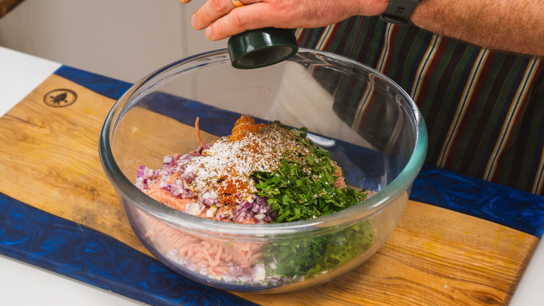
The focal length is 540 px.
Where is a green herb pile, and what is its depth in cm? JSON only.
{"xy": [310, 205], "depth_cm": 47.3}
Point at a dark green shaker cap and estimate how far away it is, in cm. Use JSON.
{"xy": [261, 47], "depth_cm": 44.4}
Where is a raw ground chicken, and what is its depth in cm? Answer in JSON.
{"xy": [220, 198], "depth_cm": 48.0}
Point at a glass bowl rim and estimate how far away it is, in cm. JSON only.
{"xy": [240, 227], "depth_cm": 39.9}
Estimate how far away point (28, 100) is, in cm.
69.8
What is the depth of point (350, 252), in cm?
44.3
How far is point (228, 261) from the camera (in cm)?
44.0
